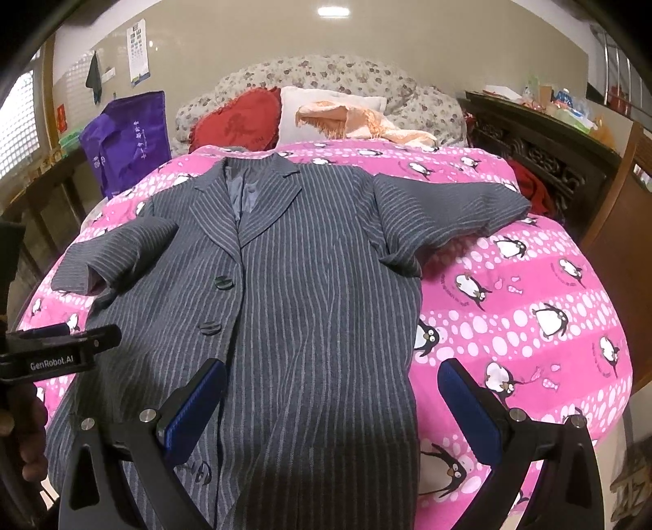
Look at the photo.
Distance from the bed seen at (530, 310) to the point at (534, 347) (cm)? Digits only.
5.2
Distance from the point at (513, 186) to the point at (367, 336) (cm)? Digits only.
56.8
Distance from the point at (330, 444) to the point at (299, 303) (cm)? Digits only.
14.2
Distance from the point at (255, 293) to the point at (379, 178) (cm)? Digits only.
22.2
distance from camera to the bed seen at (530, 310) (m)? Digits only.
0.231
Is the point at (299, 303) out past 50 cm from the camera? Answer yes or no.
no
